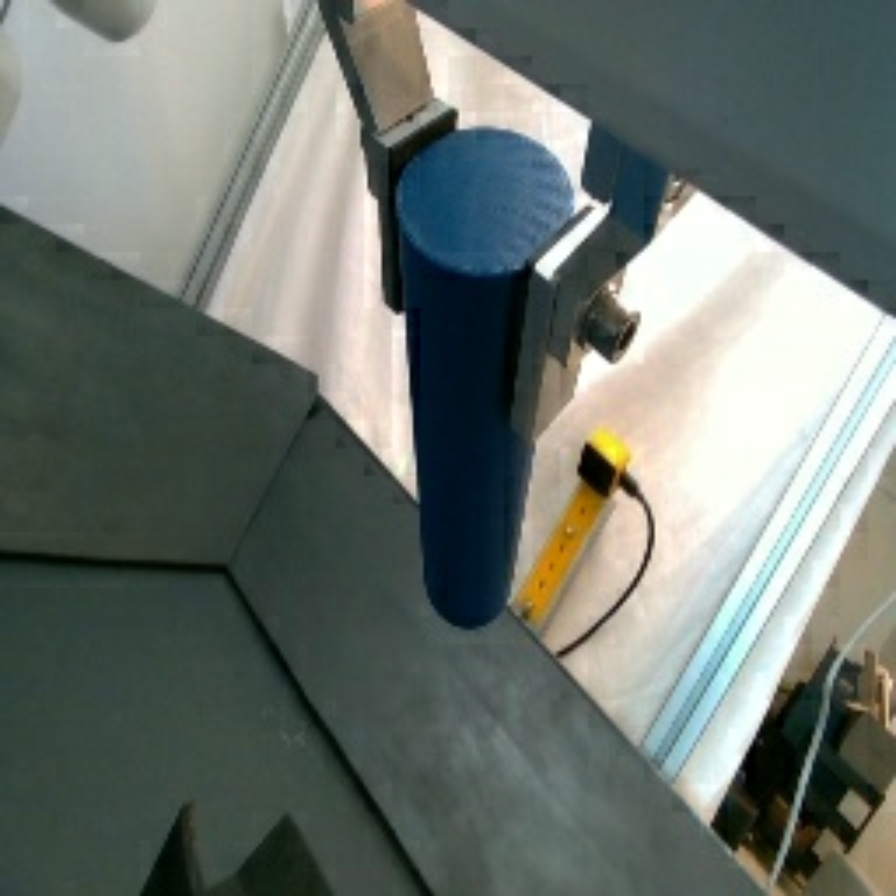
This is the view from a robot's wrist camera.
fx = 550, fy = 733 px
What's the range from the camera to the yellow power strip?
581 mm.

